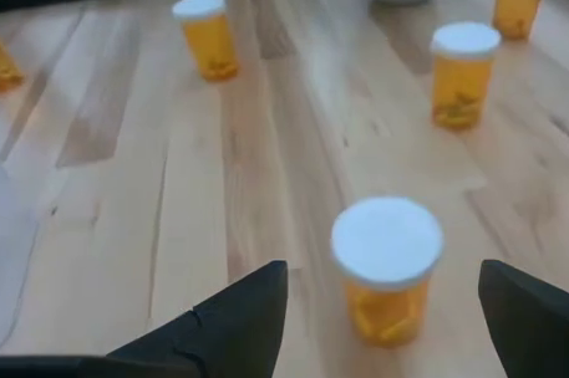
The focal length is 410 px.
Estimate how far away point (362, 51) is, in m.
0.407
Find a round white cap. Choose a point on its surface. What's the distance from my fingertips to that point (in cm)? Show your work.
Where the fingertips would meet: at (386, 276), depth ≈ 10.9 cm
Round white cap: at (199, 6), depth ≈ 34.9 cm
Ahead = object depth - fingertip depth = 34.9 - 10.9 = 24.0 cm
Right of the fingertips ≈ -13.8 cm
Down from the fingertips ≈ -19.3 cm
Straight-line distance = √(ahead² + right² + down²) = √(24.0² + (-13.8)² + (-19.3)²) = 33.7 cm
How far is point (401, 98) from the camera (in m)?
0.345
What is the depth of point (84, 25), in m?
0.514
